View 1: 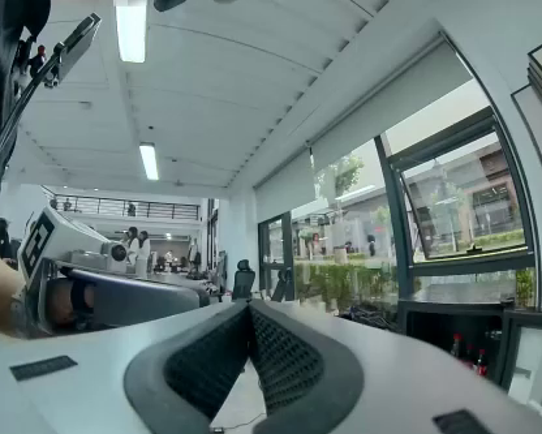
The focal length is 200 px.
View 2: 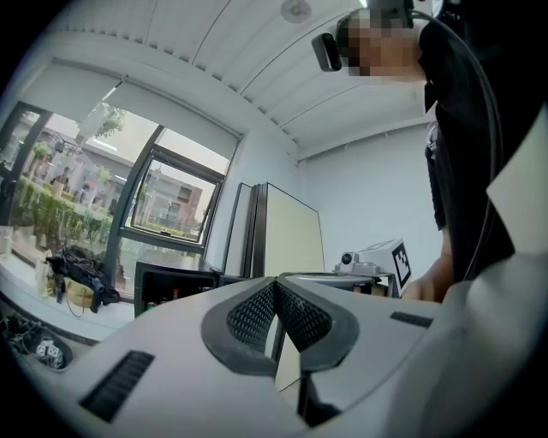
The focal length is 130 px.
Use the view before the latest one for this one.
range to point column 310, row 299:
242 cm
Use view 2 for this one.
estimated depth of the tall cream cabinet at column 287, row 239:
110 cm
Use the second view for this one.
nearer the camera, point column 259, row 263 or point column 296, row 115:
Point column 259, row 263
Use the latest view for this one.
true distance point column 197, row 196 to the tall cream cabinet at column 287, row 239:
113 cm
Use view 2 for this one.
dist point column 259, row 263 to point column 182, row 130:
157 cm
